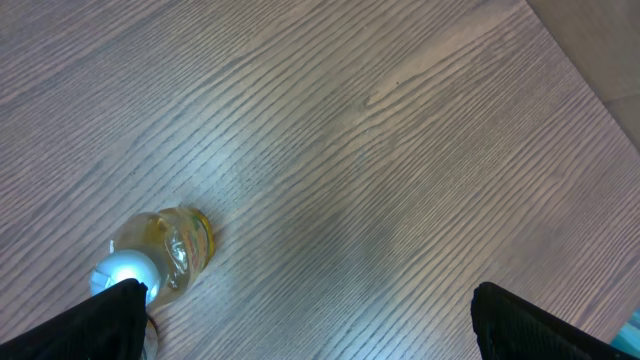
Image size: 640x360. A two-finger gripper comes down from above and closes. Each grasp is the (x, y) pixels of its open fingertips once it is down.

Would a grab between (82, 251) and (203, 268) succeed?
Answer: Yes

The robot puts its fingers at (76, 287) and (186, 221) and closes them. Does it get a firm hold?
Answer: Yes

